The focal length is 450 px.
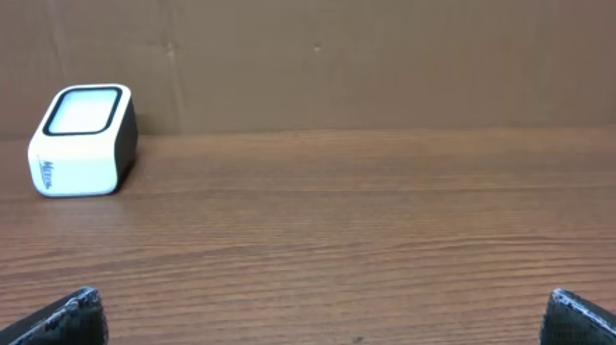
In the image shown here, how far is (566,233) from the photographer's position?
417 mm

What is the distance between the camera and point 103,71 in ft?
2.003

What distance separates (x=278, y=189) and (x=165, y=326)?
20.3cm

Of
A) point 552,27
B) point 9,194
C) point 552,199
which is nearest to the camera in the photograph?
point 552,199

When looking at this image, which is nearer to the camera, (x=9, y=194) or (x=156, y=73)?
(x=9, y=194)

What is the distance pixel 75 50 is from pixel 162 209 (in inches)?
11.09

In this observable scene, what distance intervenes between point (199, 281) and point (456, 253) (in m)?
0.219

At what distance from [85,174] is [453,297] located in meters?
0.386

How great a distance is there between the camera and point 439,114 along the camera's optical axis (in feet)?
2.101

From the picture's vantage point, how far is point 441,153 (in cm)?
56.8

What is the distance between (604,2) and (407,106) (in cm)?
28.5

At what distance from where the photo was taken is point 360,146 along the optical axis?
594 millimetres

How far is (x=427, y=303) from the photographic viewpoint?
345 mm

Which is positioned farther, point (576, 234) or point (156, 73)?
point (156, 73)

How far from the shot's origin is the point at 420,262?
38.7 cm

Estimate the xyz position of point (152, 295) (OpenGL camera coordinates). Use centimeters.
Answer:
(-12.2, -9.6, -36.3)

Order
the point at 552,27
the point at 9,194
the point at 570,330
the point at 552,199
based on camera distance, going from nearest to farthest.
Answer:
the point at 570,330
the point at 552,199
the point at 9,194
the point at 552,27

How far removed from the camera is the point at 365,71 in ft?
2.000

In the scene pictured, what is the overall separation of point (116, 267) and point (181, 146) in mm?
246

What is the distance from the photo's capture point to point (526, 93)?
2.049ft

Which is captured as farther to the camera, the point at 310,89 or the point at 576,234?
the point at 310,89

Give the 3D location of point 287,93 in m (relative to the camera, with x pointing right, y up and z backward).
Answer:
(-0.027, 0.110, -0.625)

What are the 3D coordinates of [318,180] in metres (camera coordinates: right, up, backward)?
(0.013, -0.008, -0.518)
